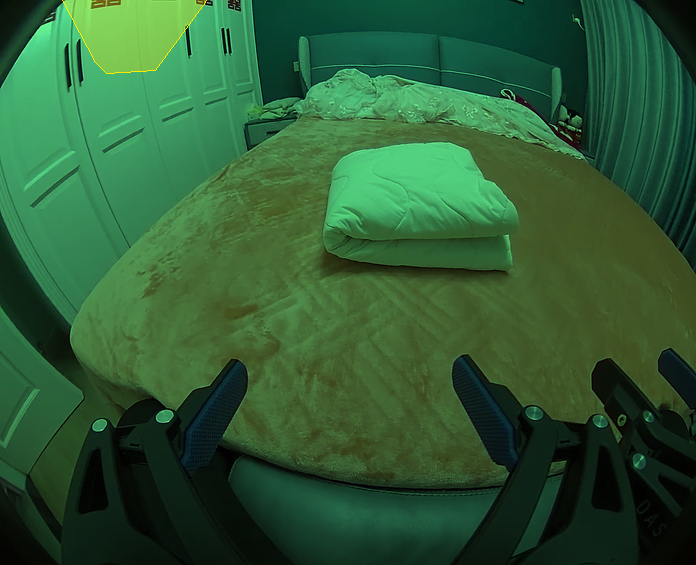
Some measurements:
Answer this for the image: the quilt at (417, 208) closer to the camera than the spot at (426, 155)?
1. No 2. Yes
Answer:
2
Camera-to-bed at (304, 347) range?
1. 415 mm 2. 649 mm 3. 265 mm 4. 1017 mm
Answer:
3
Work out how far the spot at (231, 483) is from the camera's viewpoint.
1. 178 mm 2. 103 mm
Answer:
1
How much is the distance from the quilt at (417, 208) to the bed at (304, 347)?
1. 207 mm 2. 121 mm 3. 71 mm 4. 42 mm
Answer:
1
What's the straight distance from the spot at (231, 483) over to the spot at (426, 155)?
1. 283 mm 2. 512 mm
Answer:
2
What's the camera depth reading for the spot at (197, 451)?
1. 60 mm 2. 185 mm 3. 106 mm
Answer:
1
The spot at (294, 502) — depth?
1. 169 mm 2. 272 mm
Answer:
1
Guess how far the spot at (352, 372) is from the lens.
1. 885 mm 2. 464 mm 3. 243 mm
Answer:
3
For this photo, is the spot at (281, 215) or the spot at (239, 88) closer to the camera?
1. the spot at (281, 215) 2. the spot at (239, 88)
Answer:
1
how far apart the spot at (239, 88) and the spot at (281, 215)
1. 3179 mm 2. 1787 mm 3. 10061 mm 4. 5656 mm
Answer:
2
